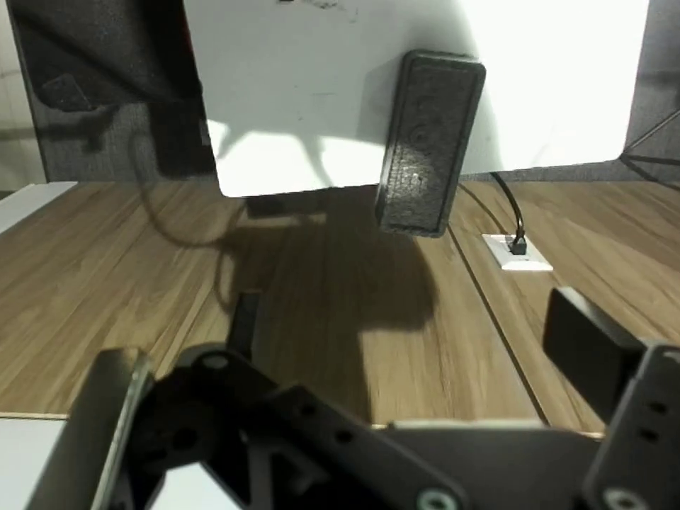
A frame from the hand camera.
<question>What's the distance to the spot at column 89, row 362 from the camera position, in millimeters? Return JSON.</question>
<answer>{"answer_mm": 683}</answer>
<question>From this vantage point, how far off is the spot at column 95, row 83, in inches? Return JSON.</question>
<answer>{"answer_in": 16.8}</answer>
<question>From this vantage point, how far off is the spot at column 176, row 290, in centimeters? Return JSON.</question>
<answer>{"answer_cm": 85.8}</answer>
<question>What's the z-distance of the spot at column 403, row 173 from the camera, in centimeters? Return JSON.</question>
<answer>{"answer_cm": 37.8}</answer>
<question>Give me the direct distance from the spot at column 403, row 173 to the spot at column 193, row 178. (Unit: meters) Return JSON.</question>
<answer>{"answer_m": 1.156}</answer>
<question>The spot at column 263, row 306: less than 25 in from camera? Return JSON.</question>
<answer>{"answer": false}</answer>
